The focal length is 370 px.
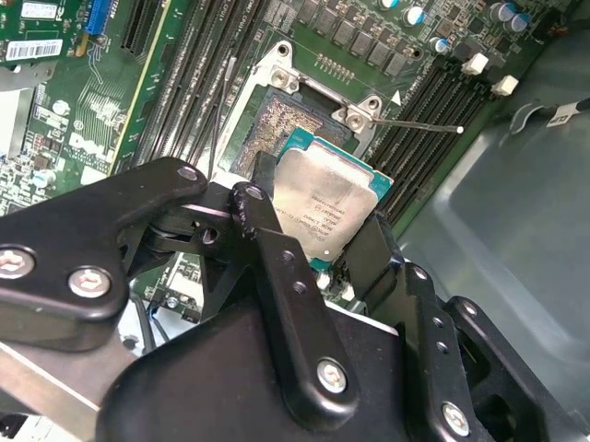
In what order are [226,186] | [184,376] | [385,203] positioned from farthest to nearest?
[385,203]
[226,186]
[184,376]

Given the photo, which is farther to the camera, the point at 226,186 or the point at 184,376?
the point at 226,186

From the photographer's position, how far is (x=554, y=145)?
164 millimetres

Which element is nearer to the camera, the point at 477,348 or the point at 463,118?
the point at 477,348

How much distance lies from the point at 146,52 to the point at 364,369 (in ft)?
0.61

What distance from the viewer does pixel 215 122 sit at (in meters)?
0.20

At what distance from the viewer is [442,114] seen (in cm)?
20.3

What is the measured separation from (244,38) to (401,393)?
0.17 meters

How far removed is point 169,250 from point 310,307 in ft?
0.15

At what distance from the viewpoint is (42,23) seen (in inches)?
5.55

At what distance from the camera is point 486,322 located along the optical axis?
0.11 m

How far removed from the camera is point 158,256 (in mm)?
97

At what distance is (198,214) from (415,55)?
0.15 m

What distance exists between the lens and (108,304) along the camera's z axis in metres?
0.06

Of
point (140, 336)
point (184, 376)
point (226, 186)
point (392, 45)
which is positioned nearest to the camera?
point (184, 376)

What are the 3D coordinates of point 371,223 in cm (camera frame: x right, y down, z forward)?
(3.1, 0.2, 14.7)

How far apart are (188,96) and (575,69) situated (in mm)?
189

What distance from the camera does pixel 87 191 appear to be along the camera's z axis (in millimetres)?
77

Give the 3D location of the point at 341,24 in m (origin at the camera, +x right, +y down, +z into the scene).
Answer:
(0.023, -0.095, 0.177)

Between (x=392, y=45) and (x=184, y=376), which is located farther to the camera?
(x=392, y=45)

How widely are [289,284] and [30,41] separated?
0.14m

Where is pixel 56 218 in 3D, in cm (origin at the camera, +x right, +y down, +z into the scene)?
(-4.4, 0.0, 6.7)

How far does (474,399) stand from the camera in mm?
98
